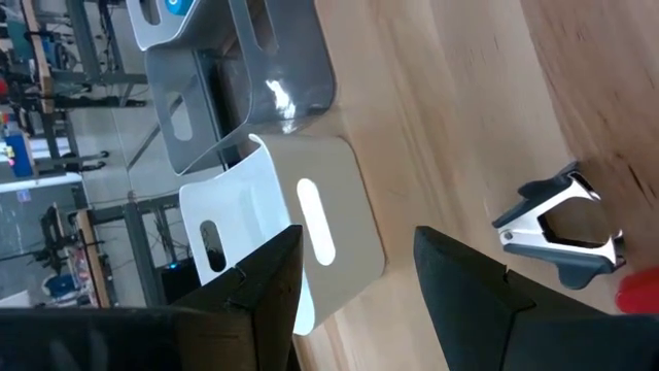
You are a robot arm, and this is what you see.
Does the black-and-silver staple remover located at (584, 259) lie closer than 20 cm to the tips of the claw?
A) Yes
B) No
A)
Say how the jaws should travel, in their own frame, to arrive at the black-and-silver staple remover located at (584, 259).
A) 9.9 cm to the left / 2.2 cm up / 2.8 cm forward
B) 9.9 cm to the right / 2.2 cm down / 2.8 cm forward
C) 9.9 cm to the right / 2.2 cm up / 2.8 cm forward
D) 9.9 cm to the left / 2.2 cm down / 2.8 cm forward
B)
